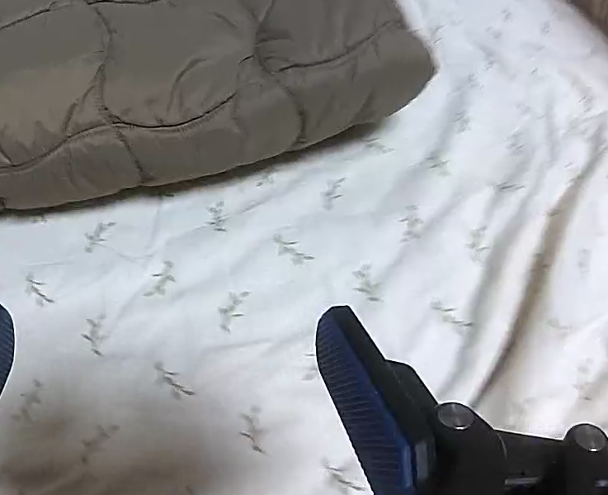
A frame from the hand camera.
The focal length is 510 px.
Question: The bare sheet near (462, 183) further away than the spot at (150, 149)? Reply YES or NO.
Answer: YES.

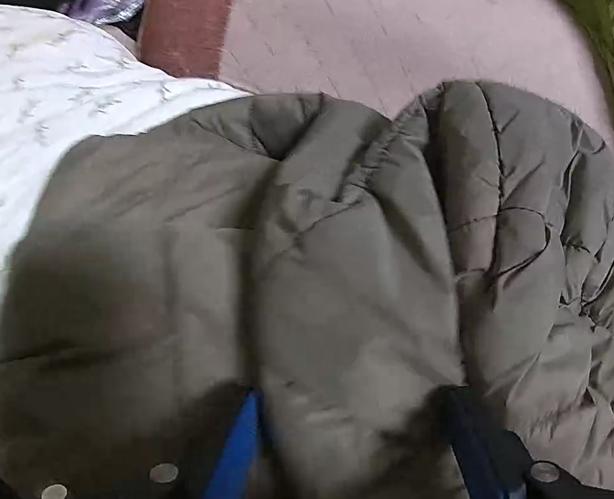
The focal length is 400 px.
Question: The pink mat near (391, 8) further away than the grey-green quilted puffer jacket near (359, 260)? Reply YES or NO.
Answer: YES.

